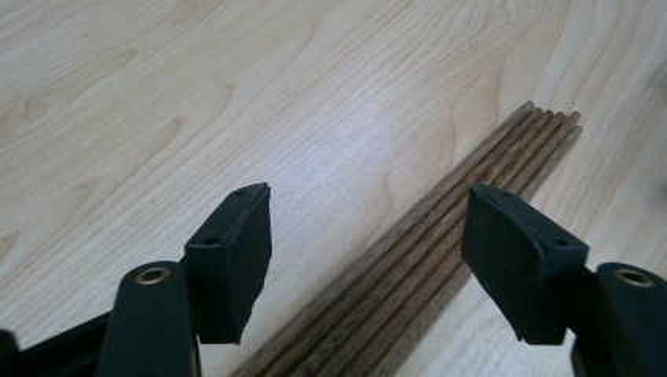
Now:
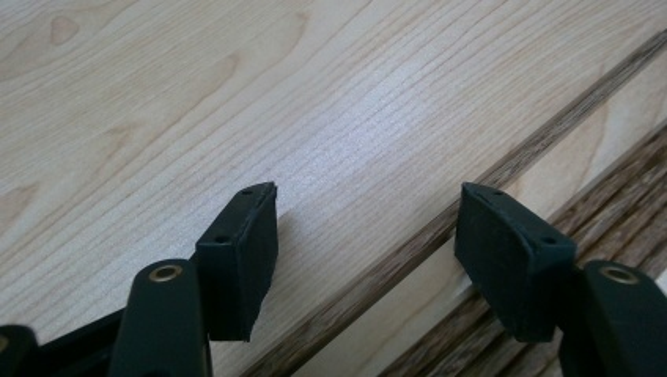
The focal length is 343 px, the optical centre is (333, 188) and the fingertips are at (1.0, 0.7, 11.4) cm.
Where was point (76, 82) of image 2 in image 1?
[47, 150]
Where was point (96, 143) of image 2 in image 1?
[66, 197]
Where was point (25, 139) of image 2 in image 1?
[6, 198]
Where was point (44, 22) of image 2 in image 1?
[18, 103]
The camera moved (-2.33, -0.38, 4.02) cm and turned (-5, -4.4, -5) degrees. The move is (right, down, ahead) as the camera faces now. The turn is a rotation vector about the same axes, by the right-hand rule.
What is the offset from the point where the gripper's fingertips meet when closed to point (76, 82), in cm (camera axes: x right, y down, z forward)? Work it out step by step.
Match in image 1: (47, 150)
Lens distortion: small
Without the rotation = (47, 150) rotated by (5, 4.4, 5) degrees = (90, 100)
Parallax in y = 100 − 82 = 18 px
Pixels from centre = 100 − 188 = -88 px
Depth = (focal length × move down − pixels from centre × move ahead) / parallax = (343 × (-0.38) − (-88) × 4.02) / 18 = (-130.34 − (-353.76)) / 18 = 223.42 / 18 = 12.4 cm
Right of the camera = (x − centre x) × depth / focal length = (76 − 333) × 12.4 / 343 = -9.3 cm
Down from the camera = (y − centre y) × depth / focal length = (82 − 188) × 12.4 / 343 = -3.8 cm
Offset = (right, down, depth) − fingertips = (-9.3, -3.8, 12.4) − (1.0, 0.7, 11.4) = (-10.3, -4.5, 1.0) cm
Between the fingers? no
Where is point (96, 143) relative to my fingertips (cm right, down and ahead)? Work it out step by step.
Match in image 1: (66, 197)
Lens distortion: small
Without the rotation = (66, 197) rotated by (5, 4.4, 5) degrees = (106, 146)
Parallax in x = 106 − 96 = 10 px
Pixels from centre = 106 − 333 = -227 px
Depth = (focal length × move right − pixels from centre × move ahead) / parallax = (343 × (-2.33) − (-227) × 4.02) / 10 = (-799.19 − (-912.54)) / 10 = 113.35 / 10 = 11.3 cm
Right of the camera = (x − centre x) × depth / focal length = (96 − 333) × 11.3 / 343 = -7.8 cm
Down from the camera = (y − centre y) × depth / focal length = (143 − 188) × 11.3 / 343 = -1.5 cm
Offset = (right, down, depth) − fingertips = (-7.8, -1.5, 11.3) − (1.0, 0.7, 11.4) = (-8.8, -2.2, -0.1) cm
Between the fingers? no
